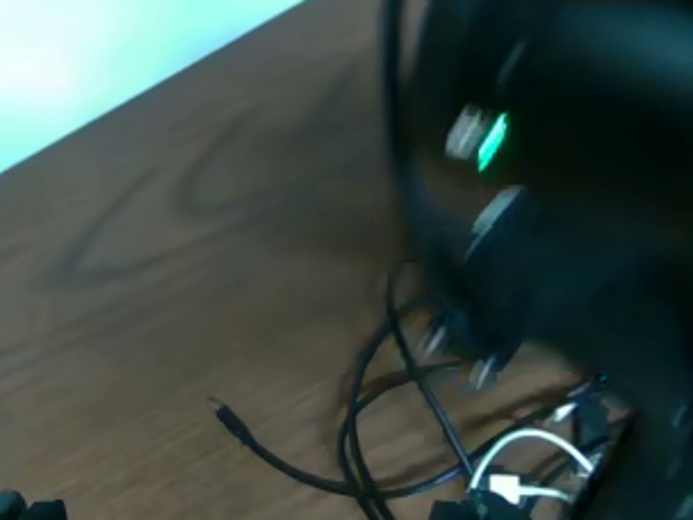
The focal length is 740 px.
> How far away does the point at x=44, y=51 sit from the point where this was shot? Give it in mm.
It's roughly 462 mm from the lens.
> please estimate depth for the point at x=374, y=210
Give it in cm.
It's about 48.6 cm away.
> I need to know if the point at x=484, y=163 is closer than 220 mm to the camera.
Yes
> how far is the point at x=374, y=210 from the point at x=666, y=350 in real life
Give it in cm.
About 31.7 cm, straight-line.
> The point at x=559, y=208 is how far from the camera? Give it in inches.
That's 4.6 in.
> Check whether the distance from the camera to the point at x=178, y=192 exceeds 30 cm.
Yes
